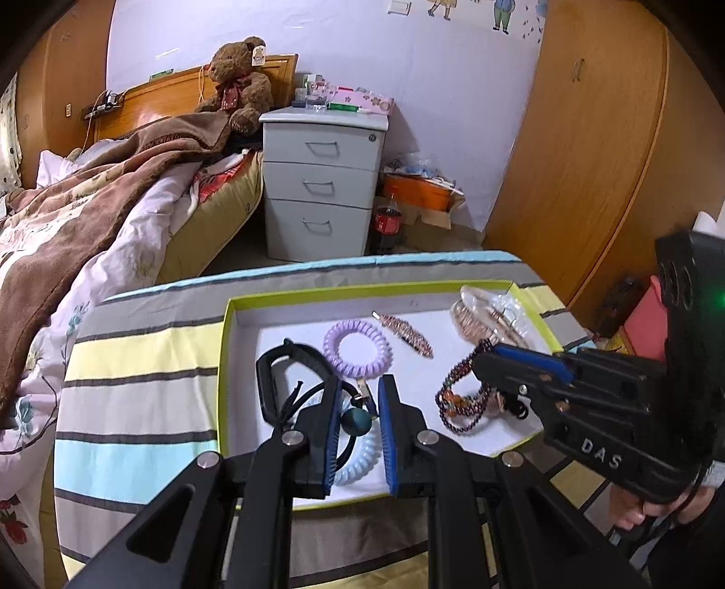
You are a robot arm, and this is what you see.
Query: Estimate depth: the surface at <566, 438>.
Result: Maybe 0.081m.
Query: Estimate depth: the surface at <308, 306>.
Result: Maybe 0.222m.
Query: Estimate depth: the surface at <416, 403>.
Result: Maybe 0.193m.
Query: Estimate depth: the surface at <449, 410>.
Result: Maybe 0.163m.
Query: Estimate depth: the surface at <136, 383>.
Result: Maybe 0.164m.
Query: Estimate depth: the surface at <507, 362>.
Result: Maybe 0.138m.
